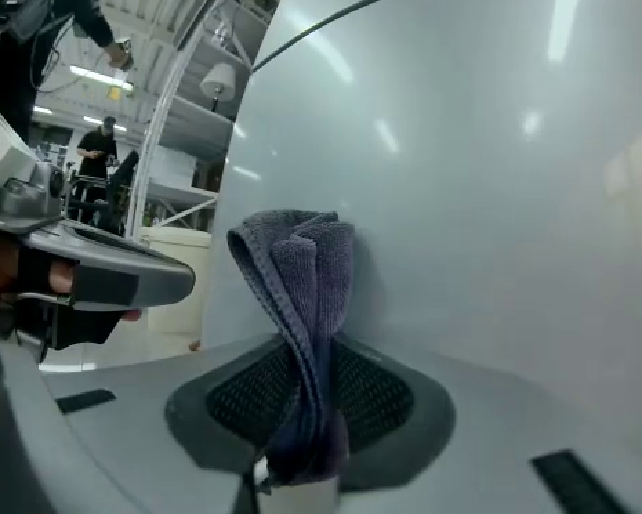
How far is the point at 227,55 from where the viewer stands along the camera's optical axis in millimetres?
807

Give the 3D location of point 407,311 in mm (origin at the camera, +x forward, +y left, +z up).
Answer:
(106, -45, -29)

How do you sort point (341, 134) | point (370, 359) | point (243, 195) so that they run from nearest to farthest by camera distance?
point (370, 359) < point (341, 134) < point (243, 195)

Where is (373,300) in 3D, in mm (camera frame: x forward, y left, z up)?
(118, -30, -25)

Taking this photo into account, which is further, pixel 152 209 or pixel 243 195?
pixel 152 209

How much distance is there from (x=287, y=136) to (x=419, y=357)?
19.1 cm

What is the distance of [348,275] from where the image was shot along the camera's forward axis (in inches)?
4.45

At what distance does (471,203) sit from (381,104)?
0.085m

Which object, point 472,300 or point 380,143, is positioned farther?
point 380,143

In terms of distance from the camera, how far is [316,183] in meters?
0.144

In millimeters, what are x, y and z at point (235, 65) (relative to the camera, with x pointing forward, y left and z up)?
(886, 511, 1122)

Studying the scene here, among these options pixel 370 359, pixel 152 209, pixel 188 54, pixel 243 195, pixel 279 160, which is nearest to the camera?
pixel 370 359

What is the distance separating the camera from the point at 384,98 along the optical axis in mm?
111

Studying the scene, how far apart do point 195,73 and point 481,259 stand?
1.702m

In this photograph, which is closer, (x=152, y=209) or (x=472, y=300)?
(x=472, y=300)

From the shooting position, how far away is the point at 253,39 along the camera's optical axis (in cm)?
100.6

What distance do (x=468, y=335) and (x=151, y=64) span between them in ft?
15.035

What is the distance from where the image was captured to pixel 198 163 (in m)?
1.692

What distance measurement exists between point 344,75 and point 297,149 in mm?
73

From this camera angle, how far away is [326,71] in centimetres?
13.9

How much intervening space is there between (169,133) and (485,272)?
1641 mm

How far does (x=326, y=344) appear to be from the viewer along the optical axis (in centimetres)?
10.6

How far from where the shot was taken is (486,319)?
8.3cm
